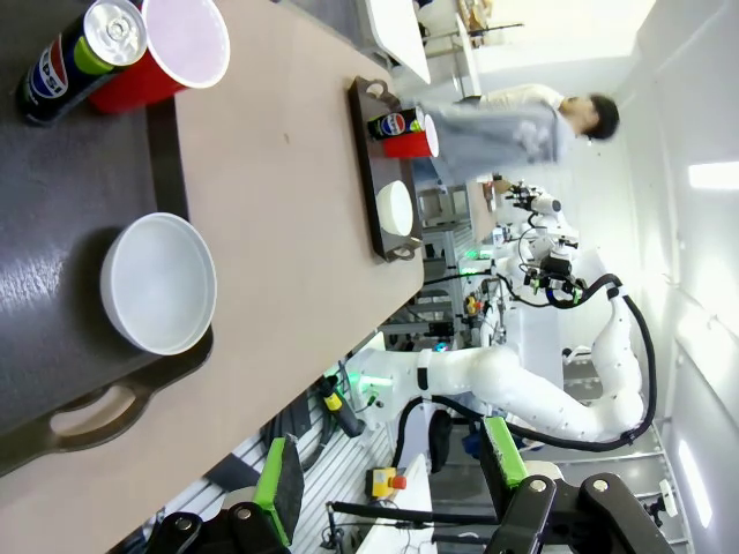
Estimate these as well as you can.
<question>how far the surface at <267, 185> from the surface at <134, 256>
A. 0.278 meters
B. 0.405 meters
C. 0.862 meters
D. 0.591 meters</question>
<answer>A</answer>
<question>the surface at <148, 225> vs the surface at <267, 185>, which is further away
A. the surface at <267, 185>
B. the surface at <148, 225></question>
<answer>A</answer>
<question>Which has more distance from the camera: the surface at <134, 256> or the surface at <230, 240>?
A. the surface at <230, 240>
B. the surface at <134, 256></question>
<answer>A</answer>
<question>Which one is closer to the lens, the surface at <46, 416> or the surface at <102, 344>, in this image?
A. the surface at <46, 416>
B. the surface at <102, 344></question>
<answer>A</answer>
